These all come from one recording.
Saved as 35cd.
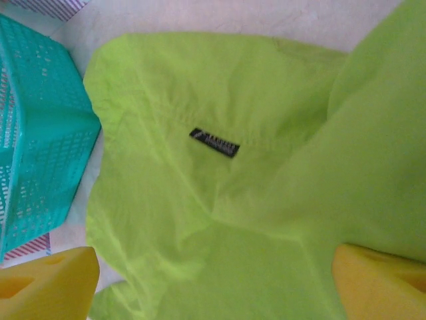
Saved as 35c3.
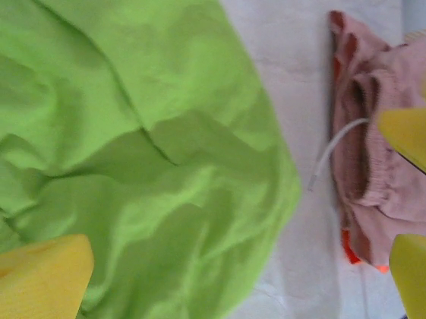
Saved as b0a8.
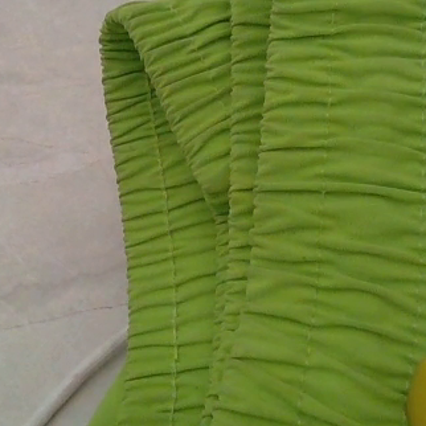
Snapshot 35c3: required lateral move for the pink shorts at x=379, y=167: right
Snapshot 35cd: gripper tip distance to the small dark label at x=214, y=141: 120 millimetres
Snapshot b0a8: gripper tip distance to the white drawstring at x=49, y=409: 93 millimetres
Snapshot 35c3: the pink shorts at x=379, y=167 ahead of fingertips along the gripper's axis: 235 millimetres
